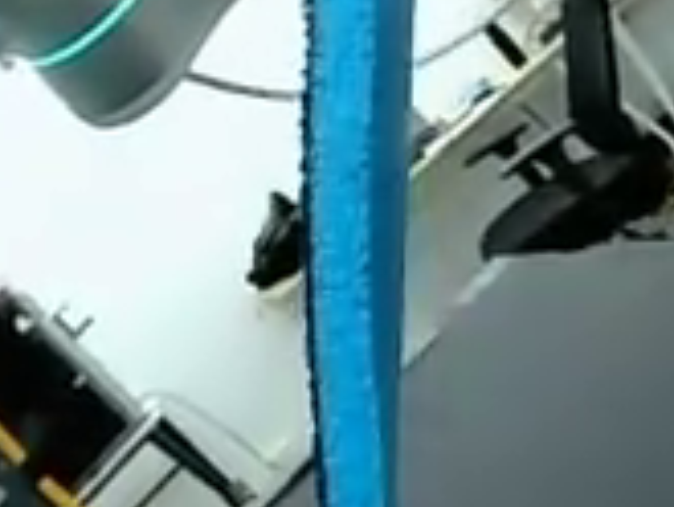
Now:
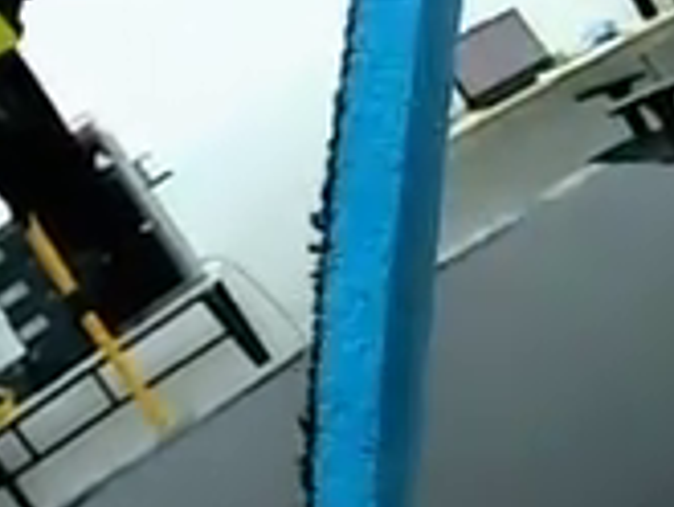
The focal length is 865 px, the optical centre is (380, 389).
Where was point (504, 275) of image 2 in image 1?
[446, 397]
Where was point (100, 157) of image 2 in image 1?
[20, 320]
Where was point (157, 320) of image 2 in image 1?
[110, 469]
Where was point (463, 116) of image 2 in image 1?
hidden
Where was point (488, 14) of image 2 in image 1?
hidden
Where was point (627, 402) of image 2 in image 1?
out of view
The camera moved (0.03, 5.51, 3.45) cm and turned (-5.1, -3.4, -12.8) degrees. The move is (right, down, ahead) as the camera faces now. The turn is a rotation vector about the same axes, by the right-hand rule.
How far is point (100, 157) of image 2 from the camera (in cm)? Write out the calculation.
Same point in image 1: (20, 320)
Lens distortion: too large to triangulate
Depth by eye ≈ 253.1 cm
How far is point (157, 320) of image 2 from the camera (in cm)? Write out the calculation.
Same point in image 1: (110, 469)
Lens distortion: too large to triangulate
Depth by eye ≈ 252.0 cm
